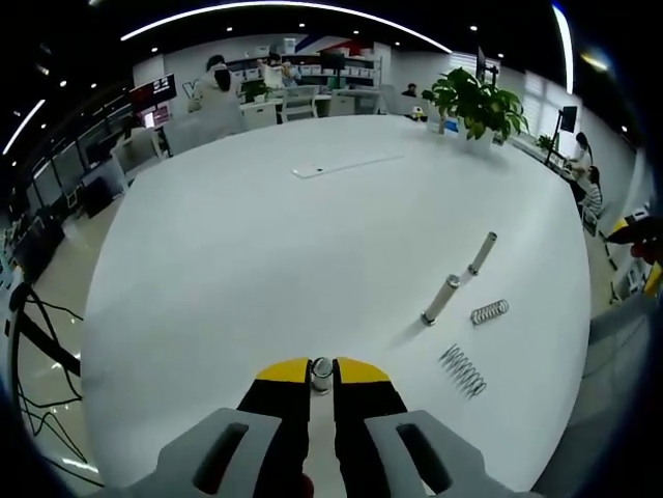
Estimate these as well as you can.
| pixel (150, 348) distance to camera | 160 millimetres |
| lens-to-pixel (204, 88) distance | 1376 millimetres |
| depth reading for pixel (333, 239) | 271 millimetres |
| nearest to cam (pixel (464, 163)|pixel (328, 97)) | pixel (464, 163) |
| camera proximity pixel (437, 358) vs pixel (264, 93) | pixel (437, 358) |
